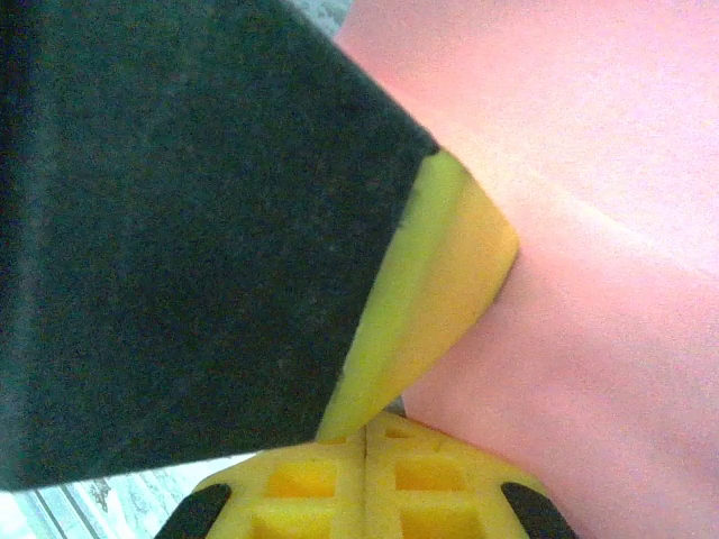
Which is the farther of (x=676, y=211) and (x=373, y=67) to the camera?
(x=373, y=67)

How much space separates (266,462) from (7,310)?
0.05m

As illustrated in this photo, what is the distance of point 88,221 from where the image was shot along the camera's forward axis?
0.111ft

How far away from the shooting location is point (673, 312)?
6.2 centimetres

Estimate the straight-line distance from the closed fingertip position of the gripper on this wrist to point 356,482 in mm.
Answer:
29

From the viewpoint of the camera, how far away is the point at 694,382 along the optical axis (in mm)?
62

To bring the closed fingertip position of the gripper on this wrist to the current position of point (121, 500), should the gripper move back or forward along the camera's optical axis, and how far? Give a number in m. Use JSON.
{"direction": "forward", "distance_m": 0.079}

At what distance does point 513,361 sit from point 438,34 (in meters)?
0.06

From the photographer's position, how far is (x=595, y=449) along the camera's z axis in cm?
7.0

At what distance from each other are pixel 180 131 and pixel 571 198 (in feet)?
0.19

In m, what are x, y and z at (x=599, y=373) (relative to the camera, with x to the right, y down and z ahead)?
(0.038, 0.016, 0.069)

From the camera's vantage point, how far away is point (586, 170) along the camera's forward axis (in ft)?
0.22

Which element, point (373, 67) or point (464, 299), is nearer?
point (464, 299)

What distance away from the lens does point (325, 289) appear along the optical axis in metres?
0.04

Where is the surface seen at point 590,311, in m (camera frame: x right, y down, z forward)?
(0.036, 0.007, 0.068)

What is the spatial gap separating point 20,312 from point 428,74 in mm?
70

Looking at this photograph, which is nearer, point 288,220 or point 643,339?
point 288,220

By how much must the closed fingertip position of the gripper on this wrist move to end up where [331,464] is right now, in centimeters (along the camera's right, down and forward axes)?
(-0.6, -0.4, -2.3)

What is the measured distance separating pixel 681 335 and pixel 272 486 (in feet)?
0.21

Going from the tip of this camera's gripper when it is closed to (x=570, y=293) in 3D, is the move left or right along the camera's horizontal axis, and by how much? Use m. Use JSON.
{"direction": "right", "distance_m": 0.032}

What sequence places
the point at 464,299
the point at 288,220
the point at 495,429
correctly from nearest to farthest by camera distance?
the point at 288,220
the point at 464,299
the point at 495,429

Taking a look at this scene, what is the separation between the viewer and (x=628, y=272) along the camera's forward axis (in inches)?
2.54

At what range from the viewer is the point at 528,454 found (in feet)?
0.25

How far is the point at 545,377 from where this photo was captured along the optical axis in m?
0.07

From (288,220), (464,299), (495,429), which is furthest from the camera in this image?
(495,429)

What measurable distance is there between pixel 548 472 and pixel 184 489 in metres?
0.12

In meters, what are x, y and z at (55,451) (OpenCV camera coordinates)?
(-0.030, 0.018, 0.042)
